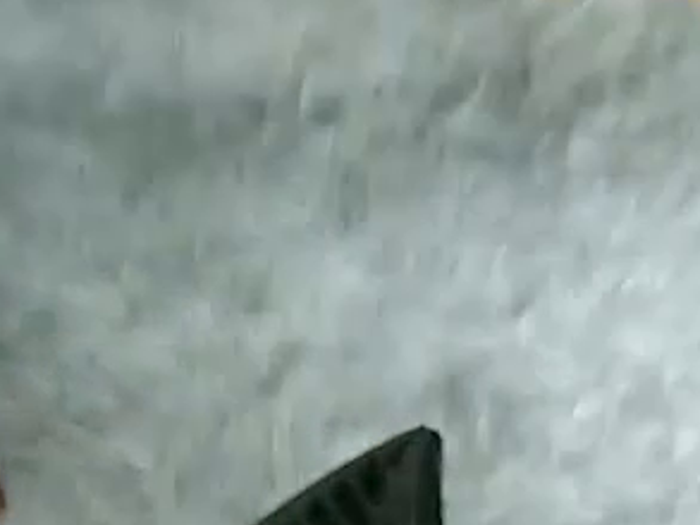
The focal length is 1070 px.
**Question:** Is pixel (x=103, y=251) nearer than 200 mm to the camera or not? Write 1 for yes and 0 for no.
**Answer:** 0

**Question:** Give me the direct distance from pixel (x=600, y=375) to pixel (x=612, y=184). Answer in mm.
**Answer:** 43 mm

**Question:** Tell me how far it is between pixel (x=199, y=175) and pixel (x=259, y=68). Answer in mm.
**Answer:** Around 27 mm.

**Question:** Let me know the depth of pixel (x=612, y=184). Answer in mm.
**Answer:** Maybe 221 mm.

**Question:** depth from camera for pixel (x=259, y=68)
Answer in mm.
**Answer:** 233 mm.

